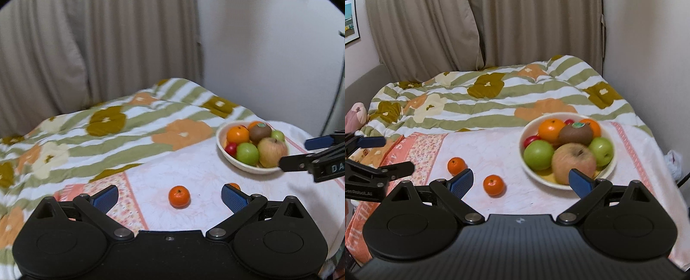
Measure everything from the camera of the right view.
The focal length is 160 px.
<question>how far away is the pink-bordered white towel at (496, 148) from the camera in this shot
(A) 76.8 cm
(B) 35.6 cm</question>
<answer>(B) 35.6 cm</answer>
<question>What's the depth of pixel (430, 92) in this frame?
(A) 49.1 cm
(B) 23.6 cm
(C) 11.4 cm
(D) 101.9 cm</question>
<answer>(D) 101.9 cm</answer>
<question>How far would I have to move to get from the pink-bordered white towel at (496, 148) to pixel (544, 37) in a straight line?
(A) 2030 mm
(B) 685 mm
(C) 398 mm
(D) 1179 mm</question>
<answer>(D) 1179 mm</answer>
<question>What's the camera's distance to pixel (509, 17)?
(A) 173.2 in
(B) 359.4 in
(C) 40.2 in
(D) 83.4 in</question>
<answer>(C) 40.2 in</answer>
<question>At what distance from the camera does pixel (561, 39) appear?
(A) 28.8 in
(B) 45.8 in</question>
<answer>(B) 45.8 in</answer>
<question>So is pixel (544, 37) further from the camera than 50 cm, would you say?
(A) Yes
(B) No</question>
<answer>(A) Yes</answer>
